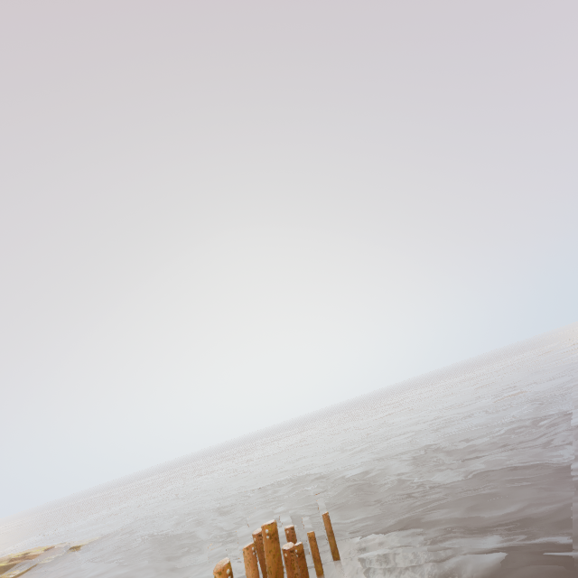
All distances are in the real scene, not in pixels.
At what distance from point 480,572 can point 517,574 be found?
0.80m

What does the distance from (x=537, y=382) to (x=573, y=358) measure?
52.2ft

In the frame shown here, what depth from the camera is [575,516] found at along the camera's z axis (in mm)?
7594

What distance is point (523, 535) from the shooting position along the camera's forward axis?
24.8 feet

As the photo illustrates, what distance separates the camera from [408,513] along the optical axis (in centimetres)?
1094

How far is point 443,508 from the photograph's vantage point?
10.4 metres

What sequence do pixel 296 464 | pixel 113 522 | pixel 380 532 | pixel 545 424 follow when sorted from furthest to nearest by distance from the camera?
pixel 113 522 > pixel 296 464 > pixel 545 424 > pixel 380 532

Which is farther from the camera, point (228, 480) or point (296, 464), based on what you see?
point (228, 480)

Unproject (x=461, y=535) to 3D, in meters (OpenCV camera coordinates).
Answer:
(5.04, 7.21, 8.47)

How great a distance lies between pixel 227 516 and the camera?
19453mm

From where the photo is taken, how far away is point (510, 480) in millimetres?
10758

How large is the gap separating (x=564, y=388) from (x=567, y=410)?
8329 millimetres

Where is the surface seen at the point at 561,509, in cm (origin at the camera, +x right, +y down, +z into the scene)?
(759, 615, 805)

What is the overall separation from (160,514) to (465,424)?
97.5 ft

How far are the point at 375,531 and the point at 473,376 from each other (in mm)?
76534

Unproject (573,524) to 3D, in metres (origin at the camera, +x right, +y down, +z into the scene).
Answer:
(7.20, 5.96, 7.32)

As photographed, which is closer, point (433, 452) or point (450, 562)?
point (450, 562)

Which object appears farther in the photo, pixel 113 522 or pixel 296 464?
pixel 113 522

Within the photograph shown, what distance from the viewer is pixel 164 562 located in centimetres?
1469

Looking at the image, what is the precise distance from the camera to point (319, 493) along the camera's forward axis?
57.2ft

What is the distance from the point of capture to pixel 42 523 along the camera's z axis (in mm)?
72312

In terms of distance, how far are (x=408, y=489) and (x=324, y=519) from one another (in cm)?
814

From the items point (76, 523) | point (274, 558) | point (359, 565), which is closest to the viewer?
point (274, 558)
